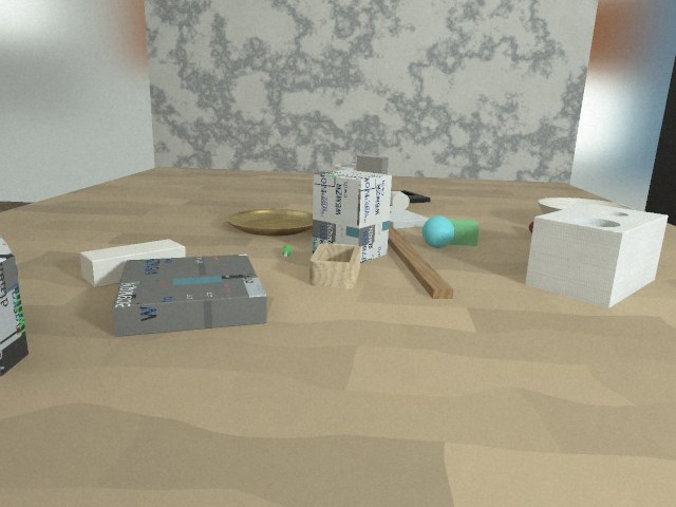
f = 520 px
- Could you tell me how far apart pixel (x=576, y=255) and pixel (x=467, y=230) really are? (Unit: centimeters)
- Around 19.1 cm.
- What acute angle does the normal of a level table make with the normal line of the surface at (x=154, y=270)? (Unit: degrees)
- Around 0°.
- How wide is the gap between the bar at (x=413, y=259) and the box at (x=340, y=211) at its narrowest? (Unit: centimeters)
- Around 1.2 cm.
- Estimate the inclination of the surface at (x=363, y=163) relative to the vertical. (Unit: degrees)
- Around 0°.
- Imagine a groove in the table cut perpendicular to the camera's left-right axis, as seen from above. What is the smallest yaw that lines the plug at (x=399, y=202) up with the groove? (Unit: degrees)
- Around 8°.
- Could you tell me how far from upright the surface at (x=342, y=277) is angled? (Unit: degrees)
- Around 0°.
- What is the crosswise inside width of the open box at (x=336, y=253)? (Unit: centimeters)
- Around 3.2 cm.
